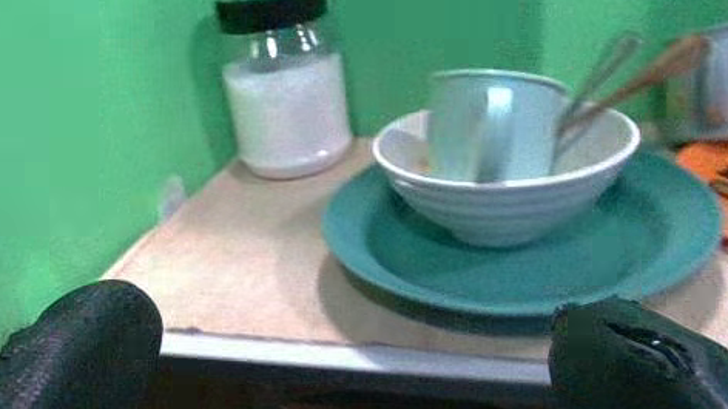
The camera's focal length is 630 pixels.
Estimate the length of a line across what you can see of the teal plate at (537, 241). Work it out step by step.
Actual size: about 20.1 cm
Edge pixels: (333, 254), (721, 230)
Size in the image = sqrt((721 - 333)^2 + (254 - 230)^2) = 389 px
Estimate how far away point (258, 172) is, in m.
0.54
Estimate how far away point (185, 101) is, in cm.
51.4
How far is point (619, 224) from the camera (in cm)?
38.1
